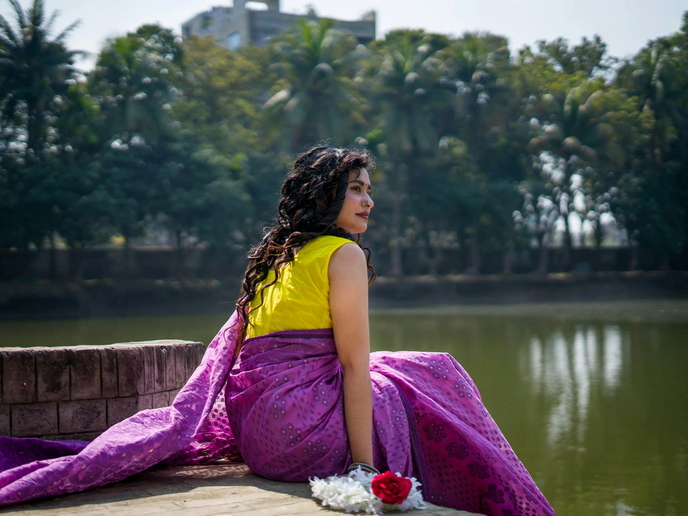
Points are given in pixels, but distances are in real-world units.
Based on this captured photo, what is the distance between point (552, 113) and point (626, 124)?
256 cm

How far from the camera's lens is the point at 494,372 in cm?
845

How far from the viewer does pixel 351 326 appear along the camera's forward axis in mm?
2001

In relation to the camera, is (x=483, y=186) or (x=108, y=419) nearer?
(x=108, y=419)

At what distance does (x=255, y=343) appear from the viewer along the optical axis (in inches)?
84.5

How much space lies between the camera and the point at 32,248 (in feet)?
68.2

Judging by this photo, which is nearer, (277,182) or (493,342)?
(493,342)

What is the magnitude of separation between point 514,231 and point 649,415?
20.1 m

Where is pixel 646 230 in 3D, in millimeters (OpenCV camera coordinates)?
(10469, -971, 25388)

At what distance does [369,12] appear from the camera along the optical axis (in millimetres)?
40374

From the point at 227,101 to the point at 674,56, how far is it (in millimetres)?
16070

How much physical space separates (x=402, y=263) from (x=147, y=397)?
75.9 ft

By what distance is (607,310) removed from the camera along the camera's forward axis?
18.1 meters

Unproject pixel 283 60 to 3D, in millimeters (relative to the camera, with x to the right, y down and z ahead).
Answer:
(-1993, -6495, 23860)

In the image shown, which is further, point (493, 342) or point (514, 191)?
point (514, 191)

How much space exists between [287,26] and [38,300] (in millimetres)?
26371

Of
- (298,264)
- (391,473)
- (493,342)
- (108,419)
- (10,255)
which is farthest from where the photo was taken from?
(10,255)

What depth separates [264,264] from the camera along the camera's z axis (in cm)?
227

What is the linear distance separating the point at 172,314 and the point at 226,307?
226cm

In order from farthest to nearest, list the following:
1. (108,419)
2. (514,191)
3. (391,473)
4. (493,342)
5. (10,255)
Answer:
(514,191), (10,255), (493,342), (108,419), (391,473)

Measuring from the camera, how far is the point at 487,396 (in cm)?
710

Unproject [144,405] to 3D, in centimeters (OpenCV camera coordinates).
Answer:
(-83, 61, 301)

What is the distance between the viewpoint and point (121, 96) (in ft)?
68.8
